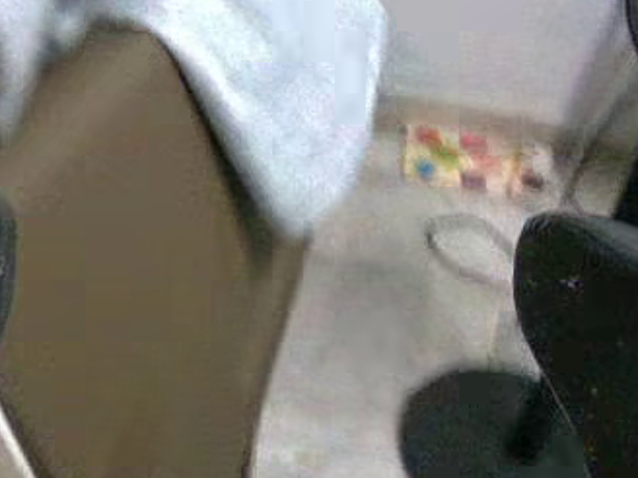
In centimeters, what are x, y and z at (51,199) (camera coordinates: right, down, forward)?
(-7.1, -1.0, 20.3)

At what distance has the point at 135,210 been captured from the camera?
0.822ft

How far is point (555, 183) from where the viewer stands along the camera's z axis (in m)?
1.569

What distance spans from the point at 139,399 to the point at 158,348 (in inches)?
0.81

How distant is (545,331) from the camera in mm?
101

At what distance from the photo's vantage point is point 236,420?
357mm

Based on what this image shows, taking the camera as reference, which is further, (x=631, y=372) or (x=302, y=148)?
(x=302, y=148)

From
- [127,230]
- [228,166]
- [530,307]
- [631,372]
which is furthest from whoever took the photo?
[228,166]

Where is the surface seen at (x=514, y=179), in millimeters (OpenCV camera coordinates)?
(367, -114, 1565)

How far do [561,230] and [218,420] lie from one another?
0.257 meters

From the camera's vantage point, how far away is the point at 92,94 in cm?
23.1

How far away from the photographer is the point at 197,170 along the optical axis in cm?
29.7

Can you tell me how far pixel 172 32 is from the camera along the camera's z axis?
10.98 inches

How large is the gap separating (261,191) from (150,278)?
7.3 cm

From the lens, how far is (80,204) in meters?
0.218

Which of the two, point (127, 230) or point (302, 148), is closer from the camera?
point (127, 230)

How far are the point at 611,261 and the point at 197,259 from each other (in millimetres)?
228

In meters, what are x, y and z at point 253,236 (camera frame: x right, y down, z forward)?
(-0.031, -0.001, 0.365)

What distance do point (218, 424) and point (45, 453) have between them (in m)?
0.132

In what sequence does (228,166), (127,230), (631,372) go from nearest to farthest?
1. (631,372)
2. (127,230)
3. (228,166)

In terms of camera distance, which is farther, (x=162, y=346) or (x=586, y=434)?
(x=162, y=346)

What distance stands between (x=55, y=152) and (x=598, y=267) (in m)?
0.157

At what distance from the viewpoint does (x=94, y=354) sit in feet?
0.751
